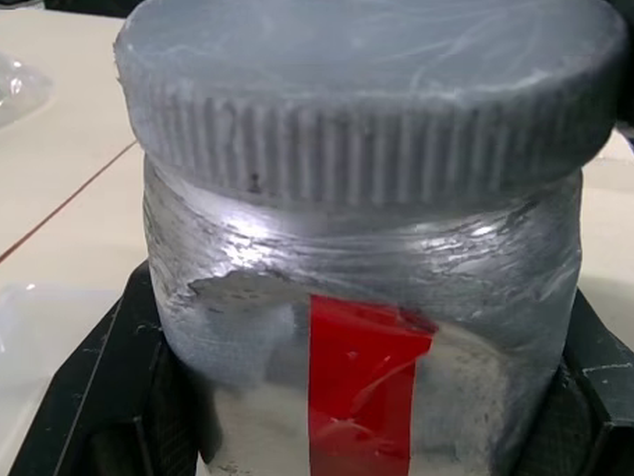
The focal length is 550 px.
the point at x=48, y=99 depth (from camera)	44 centimeters
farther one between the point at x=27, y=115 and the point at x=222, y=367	the point at x=27, y=115
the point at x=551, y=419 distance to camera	7 centimeters
